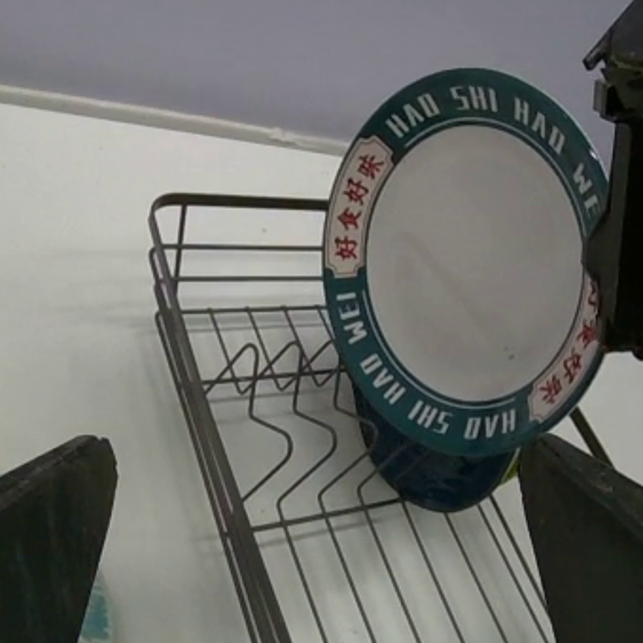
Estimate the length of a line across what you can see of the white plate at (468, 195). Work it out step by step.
Actual size ≈ 19.6 cm
Edges: (454, 452), (472, 69)
Size in pixels = √((472 - 454)² + (452 - 69)²) = 383 px
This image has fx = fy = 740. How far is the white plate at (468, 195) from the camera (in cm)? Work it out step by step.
Distance from the camera = focal length · actual size / size in pixels = 740 · 19.6 / 383 = 37.9 cm
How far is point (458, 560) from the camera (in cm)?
50.8
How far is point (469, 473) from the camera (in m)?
0.451
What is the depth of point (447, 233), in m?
0.406
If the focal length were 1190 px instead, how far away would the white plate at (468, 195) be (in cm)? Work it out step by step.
Distance from the camera = focal length · actual size / size in pixels = 1190 · 19.6 / 383 = 60.9 cm
